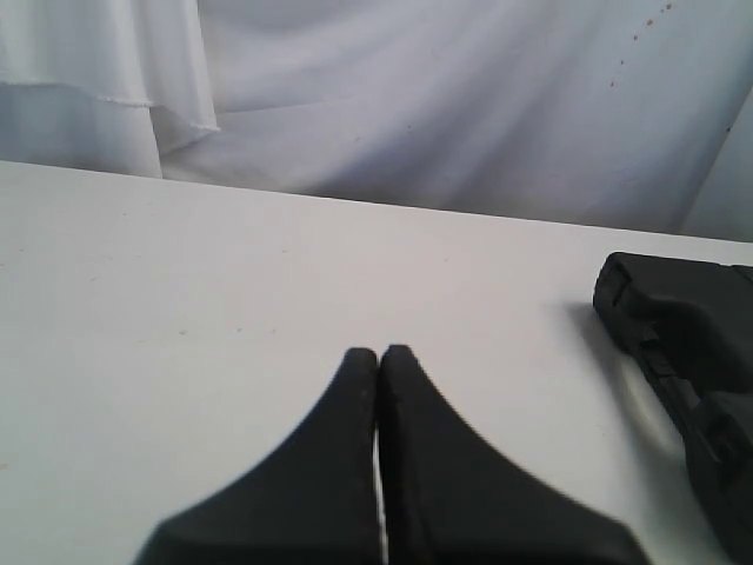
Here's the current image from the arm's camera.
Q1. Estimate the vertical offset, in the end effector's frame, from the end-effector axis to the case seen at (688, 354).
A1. Down: 14.5 centimetres.

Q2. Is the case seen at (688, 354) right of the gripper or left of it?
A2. Right.

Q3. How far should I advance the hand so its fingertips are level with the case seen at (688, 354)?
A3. 27.3 centimetres.

